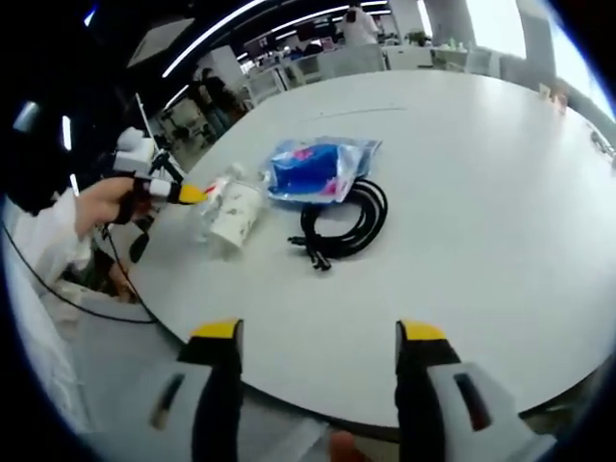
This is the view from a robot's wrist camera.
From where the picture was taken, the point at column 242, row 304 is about 22.5 cm away.
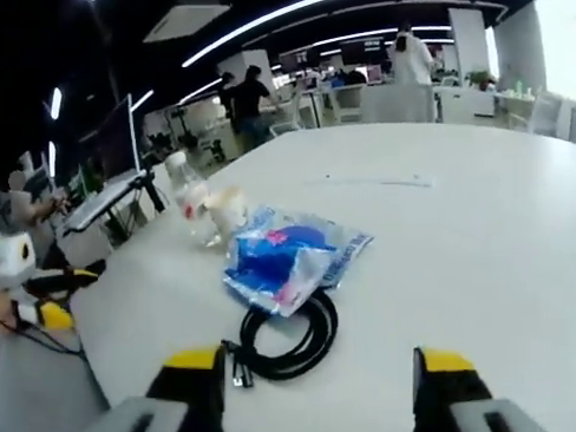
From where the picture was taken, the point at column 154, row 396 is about 5.6 cm away.
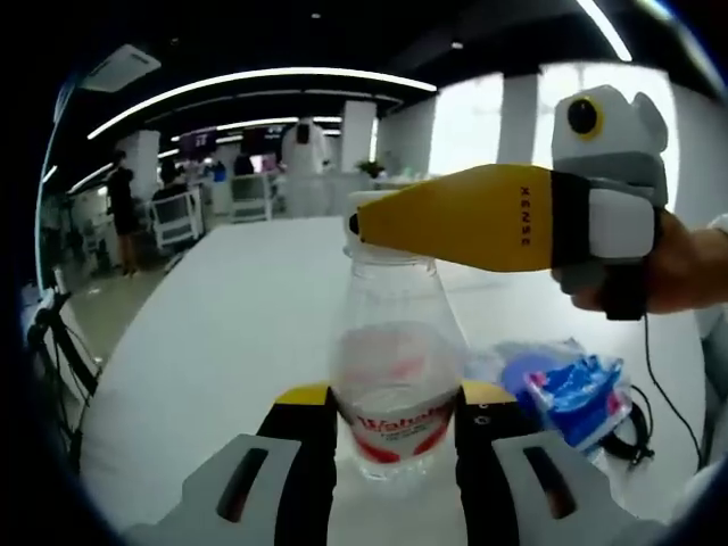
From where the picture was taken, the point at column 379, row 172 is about 312.1 cm away.
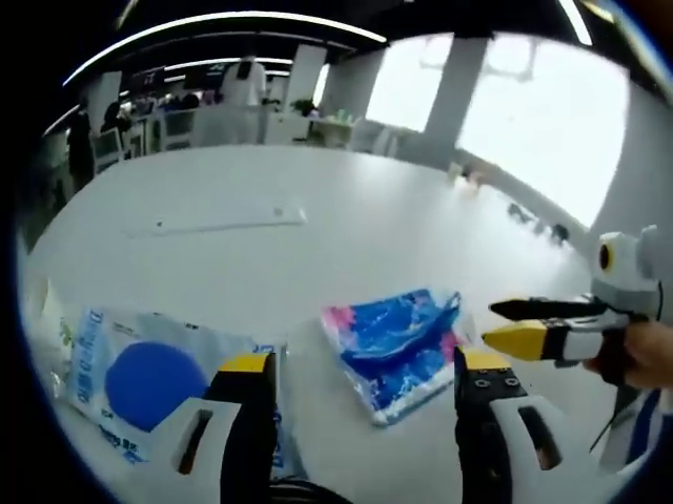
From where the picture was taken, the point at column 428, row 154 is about 251.8 cm away.
